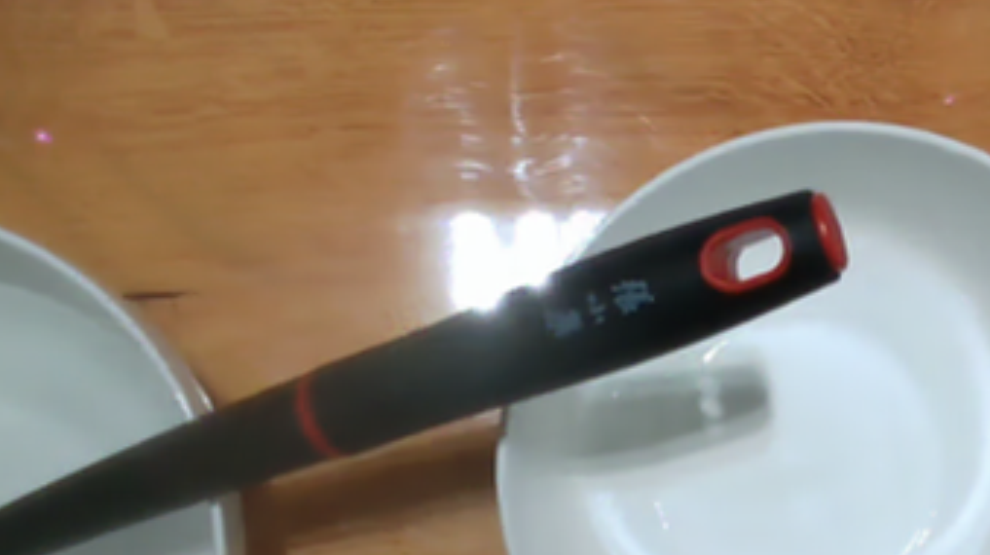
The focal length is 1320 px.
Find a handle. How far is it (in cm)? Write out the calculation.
Position in the image: (649, 296)
Endpoints: (370, 351), (400, 437)
Size in the image = sqrt((400 - 370)^2 + (437 - 351)^2) = 91 px
Actual size: about 2.1 cm
Depth = focal length * actual size / size in the image = 1320 * 2.1 / 91 = 30.5 cm
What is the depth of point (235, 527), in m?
0.350
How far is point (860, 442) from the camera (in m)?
0.423
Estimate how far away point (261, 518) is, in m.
0.416
